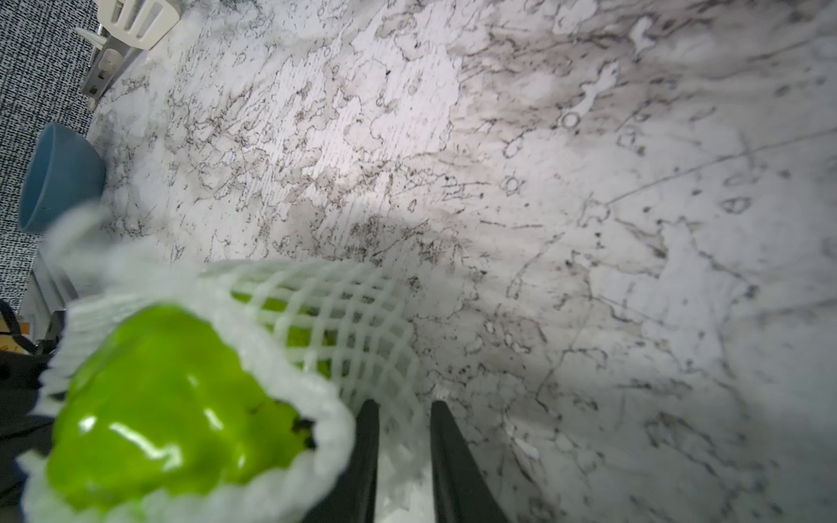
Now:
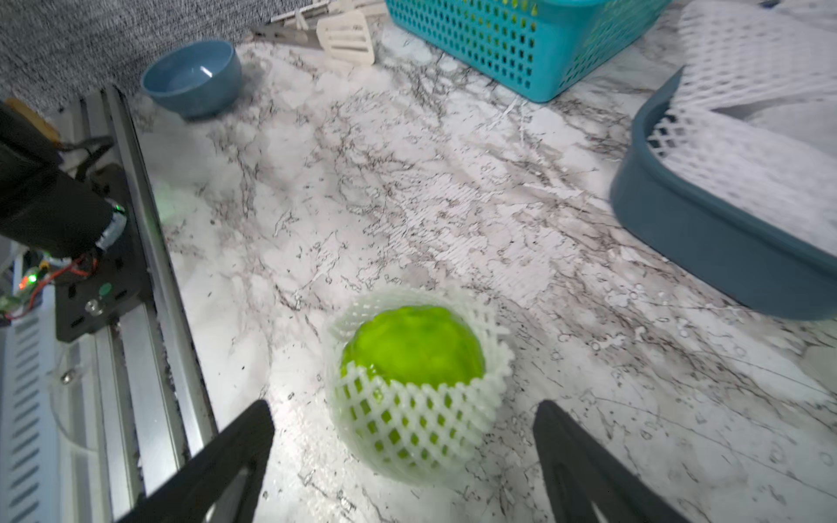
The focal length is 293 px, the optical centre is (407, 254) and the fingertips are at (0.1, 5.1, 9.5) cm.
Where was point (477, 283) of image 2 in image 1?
[368, 169]
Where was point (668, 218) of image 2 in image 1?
out of view
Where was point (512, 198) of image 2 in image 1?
[365, 15]
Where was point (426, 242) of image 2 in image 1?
[297, 166]
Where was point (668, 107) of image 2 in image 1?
out of view
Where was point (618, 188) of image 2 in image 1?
out of view
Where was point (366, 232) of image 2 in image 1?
[239, 208]
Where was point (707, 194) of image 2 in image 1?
out of view
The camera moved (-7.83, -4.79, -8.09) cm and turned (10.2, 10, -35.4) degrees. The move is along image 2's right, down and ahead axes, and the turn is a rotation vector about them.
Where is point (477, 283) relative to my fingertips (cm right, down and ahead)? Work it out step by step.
Match in image 1: (368, 169)
Lens distortion: small
Without the rotation = (368, 169) rotated by (-10.2, -10, 35.4) degrees = (361, 197)
Parallax in x = 361 - 477 = -116 px
Pixels from centre = 361 - 407 = -46 px
Depth = (focal length * move right - pixels from centre * move ahead) / parallax = (293 * (-7.83) - (-46) * (-8.09)) / (-116) = (-2294.19 - 372.14) / (-116) = -2666.33 / (-116) = 23.0 cm
Right of the camera = (x - centre x) * depth / focal length = (477 - 407) * 23.0 / 293 = 5.5 cm
Down from the camera = (y - centre y) * depth / focal length = (283 - 254) * 23.0 / 293 = 2.3 cm
Offset = (right, down, depth) - fingertips = (5.5, 2.3, 23.0) - (0.1, 5.1, 9.5) = (5.4, -2.8, 13.5) cm
Between the fingers? no
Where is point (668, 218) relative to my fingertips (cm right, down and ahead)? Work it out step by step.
Match in image 1: out of view, so can't triangulate
Depth: about 19.1 cm
Right of the camera: about 17.1 cm
Down from the camera: about -2.2 cm
Offset = (right, down, depth) - fingertips = (17.1, -2.2, 19.1) - (0.1, 5.1, 9.5) = (17.0, -7.3, 9.6) cm
Between the fingers? no
